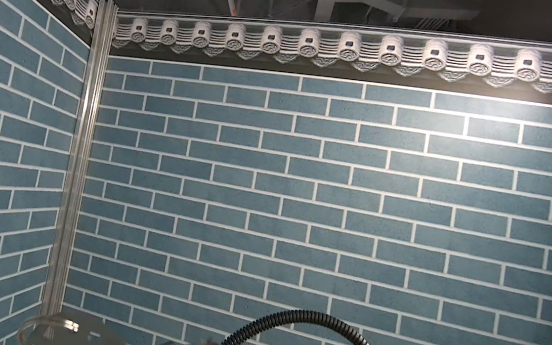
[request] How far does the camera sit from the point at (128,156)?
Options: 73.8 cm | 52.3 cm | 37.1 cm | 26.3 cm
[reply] 73.8 cm
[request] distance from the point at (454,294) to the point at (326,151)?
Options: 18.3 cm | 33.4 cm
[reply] 33.4 cm
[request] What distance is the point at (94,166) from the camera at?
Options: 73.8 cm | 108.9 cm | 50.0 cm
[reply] 73.8 cm
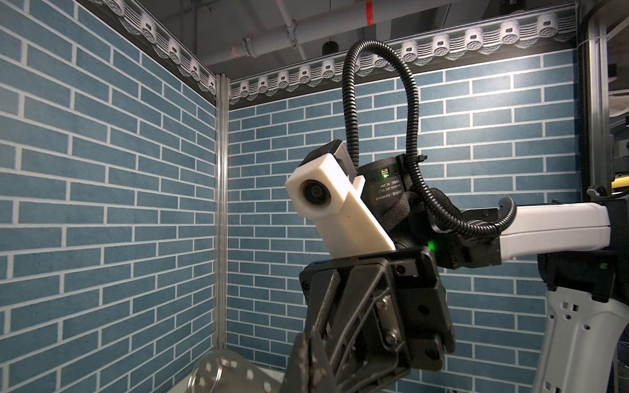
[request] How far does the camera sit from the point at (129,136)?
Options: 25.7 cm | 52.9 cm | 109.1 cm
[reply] 52.9 cm
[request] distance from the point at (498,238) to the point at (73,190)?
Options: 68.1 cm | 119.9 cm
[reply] 68.1 cm
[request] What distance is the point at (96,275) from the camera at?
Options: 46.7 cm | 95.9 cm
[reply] 46.7 cm
